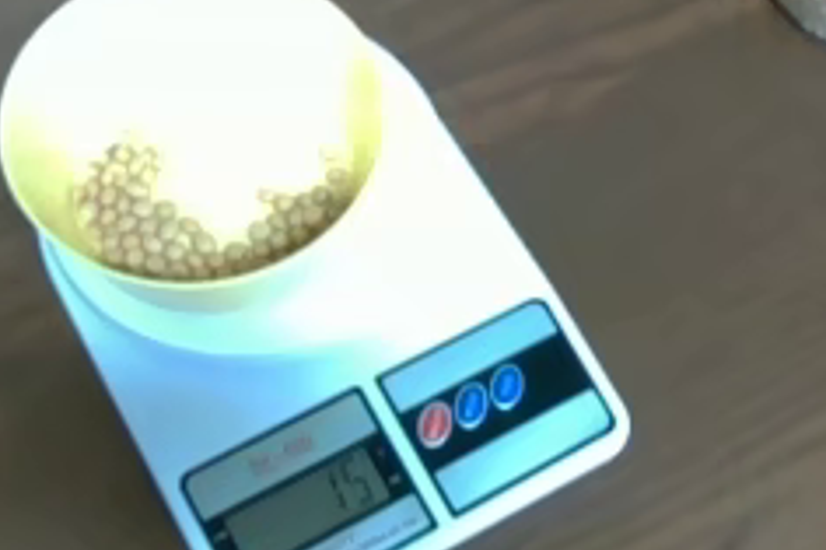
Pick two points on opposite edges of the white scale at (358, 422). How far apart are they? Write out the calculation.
Real size ≈ 15.0 cm
Edge pixels: (140, 453), (520, 244)
Apparent size = √((520 - 140)² + (453 - 244)²) = 434 px
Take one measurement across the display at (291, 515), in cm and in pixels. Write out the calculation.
Real size ≈ 5.1 cm
Edge pixels: (238, 545), (377, 469)
Apparent size = √((377 - 238)² + (545 - 469)²) = 158 px
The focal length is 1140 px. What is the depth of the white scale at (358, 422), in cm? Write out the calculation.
Distance from the camera = focal length × real size / apparent size = 1140 × 15.0 / 434 = 39.4 cm
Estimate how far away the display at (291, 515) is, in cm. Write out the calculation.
Distance from the camera = focal length × real size / apparent size = 1140 × 5.1 / 158 = 36.8 cm
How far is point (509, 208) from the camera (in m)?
0.444
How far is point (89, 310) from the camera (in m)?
0.385
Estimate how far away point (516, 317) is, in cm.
40.2
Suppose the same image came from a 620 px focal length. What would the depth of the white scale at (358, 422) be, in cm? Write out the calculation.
Distance from the camera = focal length × real size / apparent size = 620 × 15.0 / 434 = 21.4 cm
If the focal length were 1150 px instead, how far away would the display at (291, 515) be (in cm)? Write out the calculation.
Distance from the camera = focal length × real size / apparent size = 1150 × 5.1 / 158 = 37.1 cm
